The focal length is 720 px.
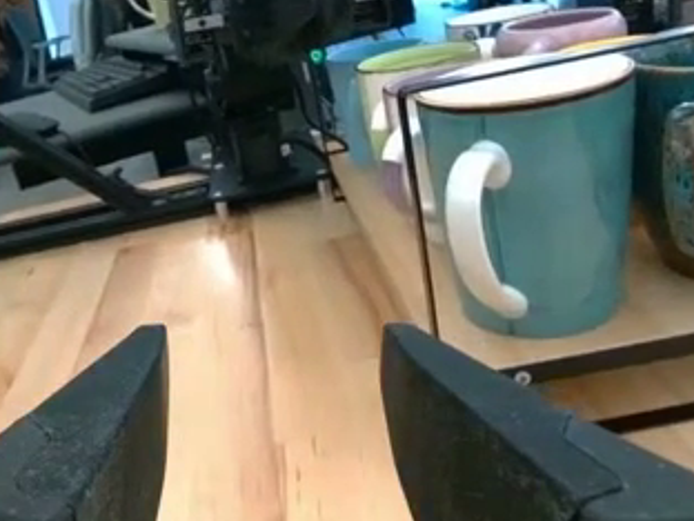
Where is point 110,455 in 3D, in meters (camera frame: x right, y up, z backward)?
(-0.022, -0.018, -0.066)

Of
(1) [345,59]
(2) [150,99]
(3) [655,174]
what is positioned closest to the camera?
(3) [655,174]

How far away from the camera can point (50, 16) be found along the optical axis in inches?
214.30

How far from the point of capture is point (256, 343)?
49.3cm

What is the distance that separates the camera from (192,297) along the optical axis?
1.886ft

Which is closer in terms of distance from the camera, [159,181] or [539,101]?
[539,101]

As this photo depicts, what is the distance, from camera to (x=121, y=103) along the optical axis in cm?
110.7

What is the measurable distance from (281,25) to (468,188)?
0.28 metres

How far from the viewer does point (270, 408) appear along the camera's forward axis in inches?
16.69

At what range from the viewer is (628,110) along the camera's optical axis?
1.088ft

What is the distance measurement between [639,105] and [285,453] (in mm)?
240

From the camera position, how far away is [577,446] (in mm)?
74

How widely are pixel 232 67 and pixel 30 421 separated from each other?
58.8cm

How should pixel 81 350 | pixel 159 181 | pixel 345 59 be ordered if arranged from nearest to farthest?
pixel 81 350
pixel 345 59
pixel 159 181

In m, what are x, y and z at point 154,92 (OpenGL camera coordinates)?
(-0.311, 0.271, -1.121)

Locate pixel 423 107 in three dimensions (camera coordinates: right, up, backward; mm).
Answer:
(34, 72, -346)

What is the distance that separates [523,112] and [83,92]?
1028mm

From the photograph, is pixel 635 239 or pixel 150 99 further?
pixel 150 99

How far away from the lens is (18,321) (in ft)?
1.92

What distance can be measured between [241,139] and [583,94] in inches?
18.66

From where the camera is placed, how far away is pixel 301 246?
25.09 inches

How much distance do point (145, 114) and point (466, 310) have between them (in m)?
0.75
